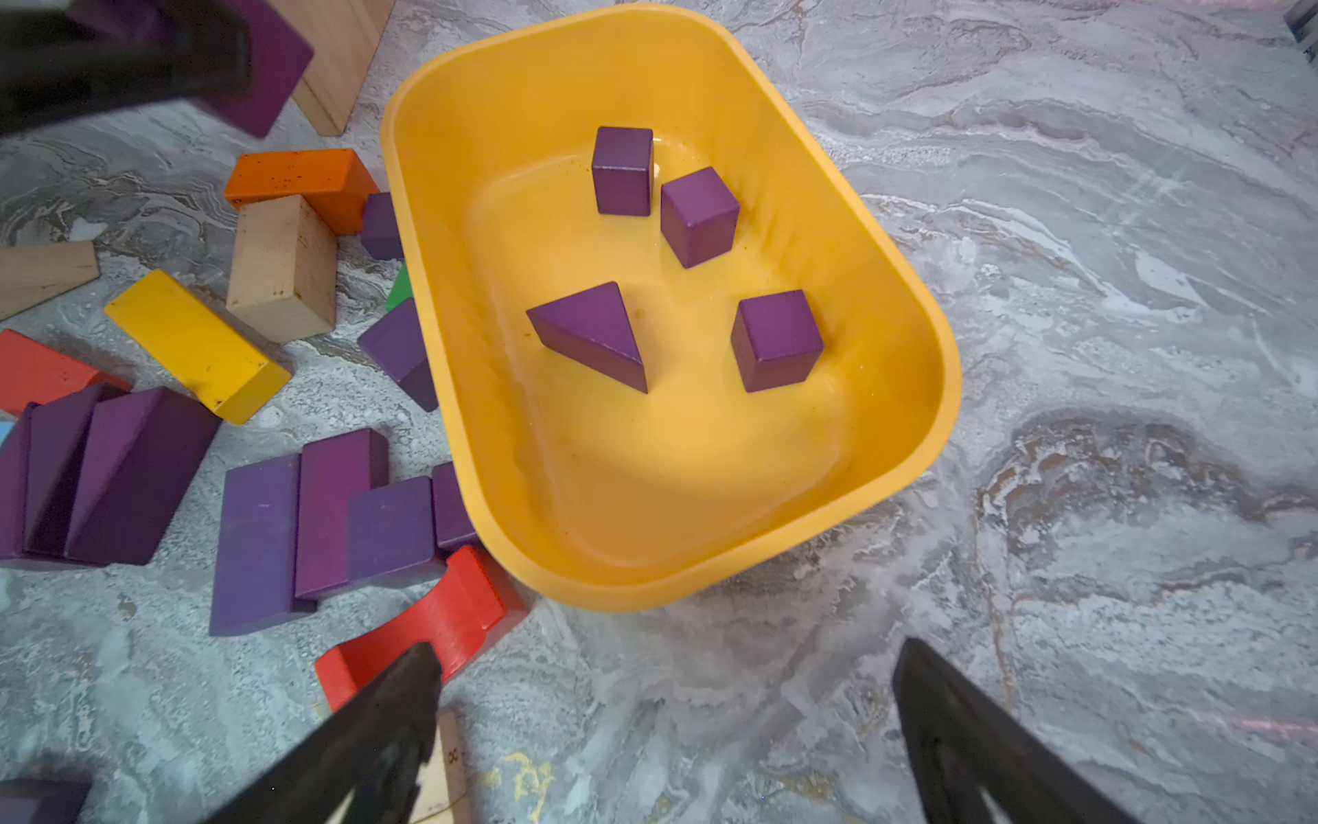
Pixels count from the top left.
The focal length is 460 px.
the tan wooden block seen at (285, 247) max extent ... 67 mm
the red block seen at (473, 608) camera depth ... 157 mm
